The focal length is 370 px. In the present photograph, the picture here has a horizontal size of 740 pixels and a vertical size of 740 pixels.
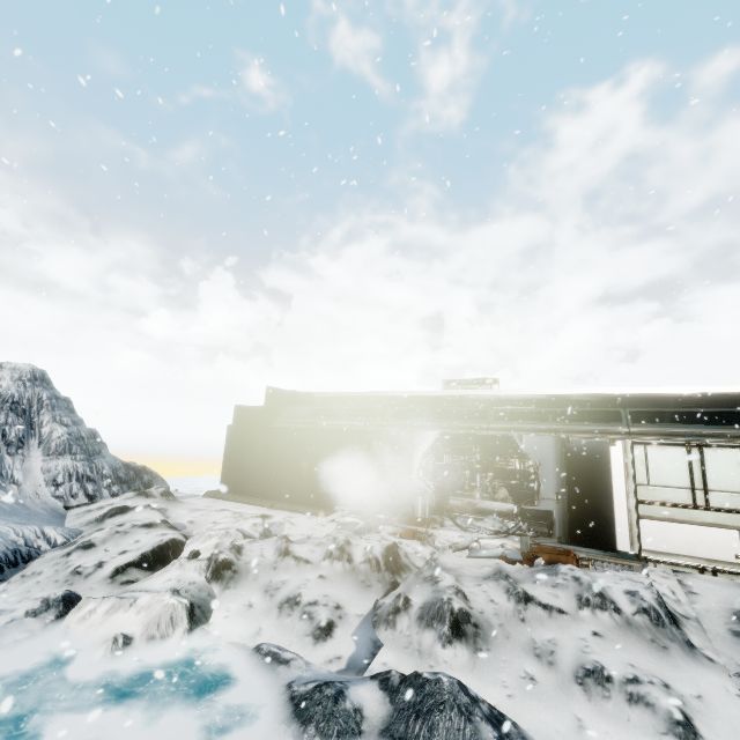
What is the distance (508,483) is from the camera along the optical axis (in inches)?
717

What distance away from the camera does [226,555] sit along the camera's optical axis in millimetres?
7949

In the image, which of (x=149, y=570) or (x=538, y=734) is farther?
(x=149, y=570)

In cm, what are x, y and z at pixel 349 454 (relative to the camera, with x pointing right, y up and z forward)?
(-71, -297, 1293)

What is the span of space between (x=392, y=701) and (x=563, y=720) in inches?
86.8

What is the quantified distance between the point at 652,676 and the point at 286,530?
27.8 ft

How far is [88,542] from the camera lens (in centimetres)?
886

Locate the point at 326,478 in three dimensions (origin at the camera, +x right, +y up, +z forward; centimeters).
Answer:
(-154, -385, 1317)

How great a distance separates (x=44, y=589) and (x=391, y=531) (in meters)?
7.67

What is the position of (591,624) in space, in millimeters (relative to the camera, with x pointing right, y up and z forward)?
(3612, -4159, 6035)

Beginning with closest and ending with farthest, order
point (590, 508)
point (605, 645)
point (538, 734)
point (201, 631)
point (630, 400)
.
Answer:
point (538, 734)
point (605, 645)
point (201, 631)
point (590, 508)
point (630, 400)

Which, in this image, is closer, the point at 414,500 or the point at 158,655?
the point at 158,655

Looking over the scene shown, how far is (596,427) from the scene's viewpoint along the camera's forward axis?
10219 mm

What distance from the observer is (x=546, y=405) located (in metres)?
12.4

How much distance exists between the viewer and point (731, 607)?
22.6ft

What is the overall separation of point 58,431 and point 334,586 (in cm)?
1244

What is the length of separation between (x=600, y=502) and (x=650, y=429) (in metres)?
2.31

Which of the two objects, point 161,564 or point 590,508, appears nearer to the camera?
point 161,564

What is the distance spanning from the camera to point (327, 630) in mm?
6184

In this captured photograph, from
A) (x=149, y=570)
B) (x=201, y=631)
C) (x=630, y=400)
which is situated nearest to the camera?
(x=201, y=631)

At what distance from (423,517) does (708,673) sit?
6.85 metres

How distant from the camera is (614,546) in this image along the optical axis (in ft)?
30.1

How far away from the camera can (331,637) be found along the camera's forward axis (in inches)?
241
